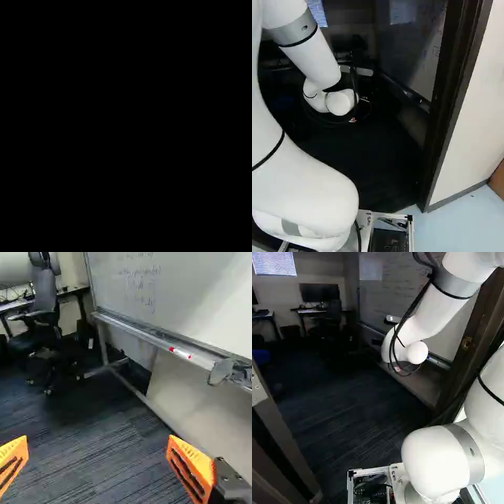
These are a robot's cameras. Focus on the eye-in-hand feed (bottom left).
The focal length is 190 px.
**Question:** Given the spot at pixel (56, 274) and the whiteboard @ (211, 280), return the one farther from the camera. Reply in plain English.
**Answer:** It would be the spot at pixel (56, 274).

**Question:** How far is the spot at pixel (129, 360) located from the whiteboard @ (211, 280)? Reply in plain English.
**Answer:** approx 146 centimeters

**Question:** What depth does the camera see the black chair @ (44, 293) at? Reply in plain English.
**Answer:** About 175 centimeters.

**Question:** What is the Euclidean distance between the spot at pixel (38, 396) and the black chair @ (44, 293)? Reply in plain English.
**Answer:** That's roughly 100 centimeters.

**Question:** From this vantage point, how far off is the spot at pixel (38, 396)? Reply in plain English.
**Answer:** Somewhere near 183 centimeters.

**Question:** Tell me the distance from the viewpoint to the spot at pixel (4, 408). Reply in plain English.
**Answer:** Roughly 171 centimeters.

